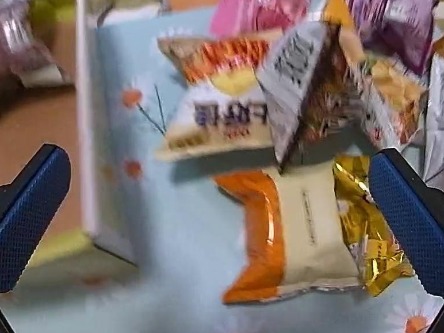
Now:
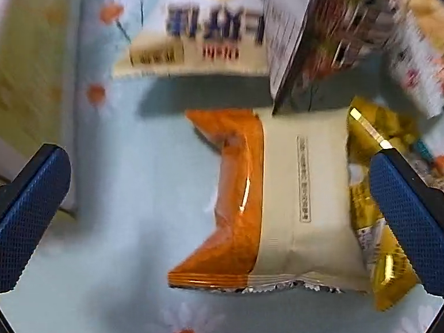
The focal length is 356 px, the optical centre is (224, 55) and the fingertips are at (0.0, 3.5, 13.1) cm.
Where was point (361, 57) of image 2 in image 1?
[339, 127]
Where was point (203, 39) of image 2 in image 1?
[223, 126]
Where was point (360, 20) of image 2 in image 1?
[337, 105]
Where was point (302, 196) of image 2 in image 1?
[309, 227]
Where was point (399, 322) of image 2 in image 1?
[391, 308]
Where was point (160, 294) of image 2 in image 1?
[212, 314]
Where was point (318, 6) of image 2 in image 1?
[308, 101]
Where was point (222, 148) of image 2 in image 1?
[245, 201]
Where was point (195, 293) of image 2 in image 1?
[239, 307]
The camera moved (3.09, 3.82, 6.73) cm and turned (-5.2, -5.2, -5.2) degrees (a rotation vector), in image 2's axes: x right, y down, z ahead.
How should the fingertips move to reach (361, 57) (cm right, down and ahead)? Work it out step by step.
Same point in image 1: (339, 127)
Lens distortion: too large to triangulate
Depth ≈ 17.7 cm
Right of the camera ≈ 7.2 cm
Down from the camera ≈ 0.1 cm
Offset = (right, down, depth) - fingertips = (7.2, 0.1, 17.7) - (0.0, 3.5, 13.1) = (7.2, -3.4, 4.6) cm
Is that point where the fingertips would close? no
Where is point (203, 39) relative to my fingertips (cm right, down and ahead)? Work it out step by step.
Same point in image 1: (223, 126)
Lens distortion: small
Corrected for the turn = (223, 126) rotated by (5.2, 5.2, 5.2) degrees = (250, 94)
Shift in y = 94 - 39 = 55 px
Pixels from centre = 94 - 55 = 39 px
Depth = (focal length × move down - pixels from centre × move ahead) / shift = (356 × 3.82 - 39 × 6.73) / 55 = (1359.92 - 262.47) / 55 = 1097.45 / 55 = 20.0 cm
Right of the camera = (x - centre x) × depth / focal length = (203 - 224) × 20.0 / 356 = -1.2 cm
Down from the camera = (y - centre y) × depth / focal length = (39 - 55) × 20.0 / 356 = -0.9 cm
Offset = (right, down, depth) - fingertips = (-1.2, -0.9, 20.0) - (0.0, 3.5, 13.1) = (-1.2, -4.4, 6.9) cm
Is that point where the fingertips would close? no
